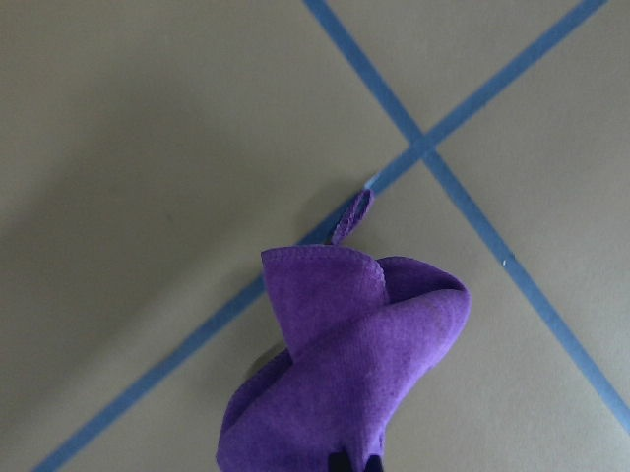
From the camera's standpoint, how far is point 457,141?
0.278 m

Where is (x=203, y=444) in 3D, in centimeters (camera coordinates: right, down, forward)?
(-7.0, 13.2, 28.4)

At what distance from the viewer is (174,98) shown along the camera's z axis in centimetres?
26.1

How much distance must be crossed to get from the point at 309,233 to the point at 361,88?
9.2cm

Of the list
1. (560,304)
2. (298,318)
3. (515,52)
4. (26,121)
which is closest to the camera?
(298,318)

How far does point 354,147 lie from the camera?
27.3 cm

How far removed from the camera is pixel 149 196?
0.265 m

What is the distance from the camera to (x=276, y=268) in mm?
202

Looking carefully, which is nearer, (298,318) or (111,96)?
(298,318)

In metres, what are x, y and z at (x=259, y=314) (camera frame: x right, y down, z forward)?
(-0.035, 0.049, 0.278)

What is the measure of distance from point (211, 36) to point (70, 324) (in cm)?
18.7

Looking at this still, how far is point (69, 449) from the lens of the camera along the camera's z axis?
0.905 ft

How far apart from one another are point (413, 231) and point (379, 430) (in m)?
0.143

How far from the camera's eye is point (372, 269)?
202mm

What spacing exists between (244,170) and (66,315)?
0.445 feet

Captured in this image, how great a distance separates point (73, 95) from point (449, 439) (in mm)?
312

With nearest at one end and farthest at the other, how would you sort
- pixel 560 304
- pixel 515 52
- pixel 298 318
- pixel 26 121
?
1. pixel 298 318
2. pixel 26 121
3. pixel 515 52
4. pixel 560 304

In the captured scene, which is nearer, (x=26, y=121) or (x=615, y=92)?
(x=26, y=121)

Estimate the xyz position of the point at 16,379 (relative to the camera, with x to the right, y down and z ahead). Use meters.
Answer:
(-0.178, 0.086, 0.269)

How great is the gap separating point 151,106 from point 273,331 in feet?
0.495

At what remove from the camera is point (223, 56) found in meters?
0.261

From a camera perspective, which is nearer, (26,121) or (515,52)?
(26,121)

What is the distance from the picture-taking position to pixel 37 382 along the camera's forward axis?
0.888ft
